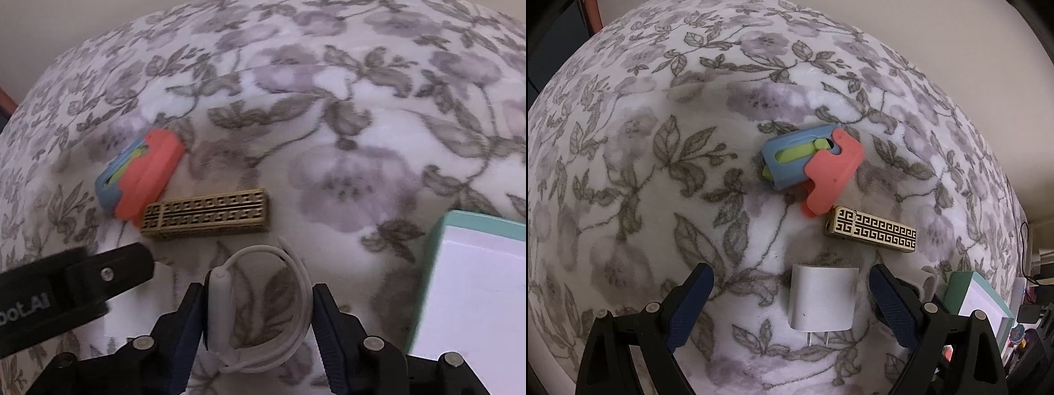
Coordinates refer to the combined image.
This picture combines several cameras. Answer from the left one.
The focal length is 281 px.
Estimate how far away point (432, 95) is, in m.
0.153
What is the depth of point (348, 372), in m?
0.064
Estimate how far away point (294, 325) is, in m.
0.114
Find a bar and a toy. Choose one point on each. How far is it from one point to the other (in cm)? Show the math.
Bar: pixel (204, 214), depth ≈ 15.4 cm
Toy: pixel (141, 178), depth ≈ 17.4 cm
Difference across the image ≈ 5.3 cm
Depth difference = 17.4 - 15.4 = 2.0 cm
Straight-line distance = sqrt(difference across the image^2 + depth difference^2) = sqrt(5.3^2 + 2.0^2) = 5.7 cm
